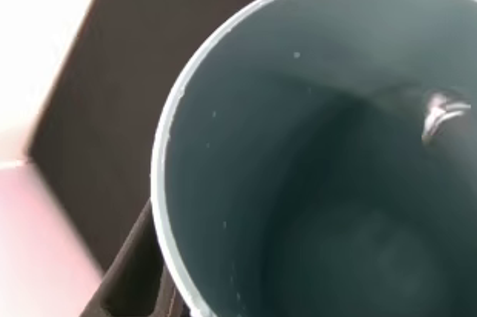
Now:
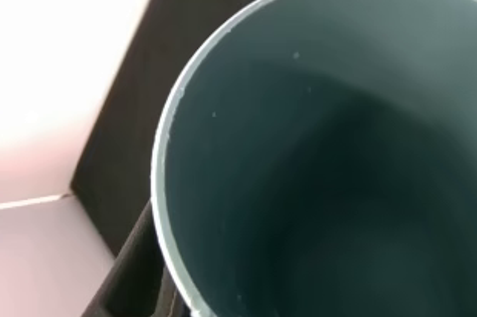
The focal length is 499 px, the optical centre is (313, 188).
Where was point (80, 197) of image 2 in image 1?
[41, 166]
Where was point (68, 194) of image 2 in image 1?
[27, 161]
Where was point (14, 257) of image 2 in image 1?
out of view
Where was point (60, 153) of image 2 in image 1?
[22, 113]
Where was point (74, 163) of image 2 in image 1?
[38, 126]
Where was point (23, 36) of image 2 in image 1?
out of view
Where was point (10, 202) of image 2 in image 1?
out of view
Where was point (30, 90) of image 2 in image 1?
out of view
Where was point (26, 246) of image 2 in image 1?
out of view
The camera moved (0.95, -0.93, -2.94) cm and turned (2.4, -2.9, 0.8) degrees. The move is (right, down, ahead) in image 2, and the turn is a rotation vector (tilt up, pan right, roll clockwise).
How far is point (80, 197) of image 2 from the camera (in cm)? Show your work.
In image 1: (41, 166)
Lens distortion: small
Without the rotation = (41, 166) rotated by (-2.4, 2.9, -0.8) degrees = (73, 191)
Shift in x = 73 − 80 = -7 px, too small to triangulate
Depth by eye ≈ 50.1 cm
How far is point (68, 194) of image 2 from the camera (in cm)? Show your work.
In image 1: (27, 161)
Lens distortion: small
Without the rotation = (27, 161) rotated by (-2.4, 2.9, -0.8) degrees = (60, 186)
Shift in x = 60 − 68 = -8 px, too small to triangulate
Depth by eye ≈ 51.9 cm
